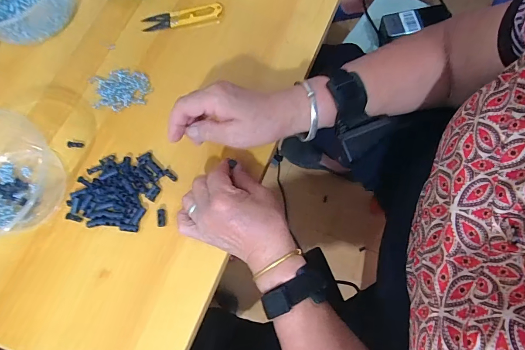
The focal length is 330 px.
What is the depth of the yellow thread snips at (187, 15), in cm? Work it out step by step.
Endpoints: (144, 27), (223, 12)
Actual size: about 10.2 cm
Apparent size = sqrt((223 - 144)^2 + (27 - 12)^2) = 80 px
Depth = focal length * actual size / apparent size = 330 * 10.2 / 80 = 42.1 cm
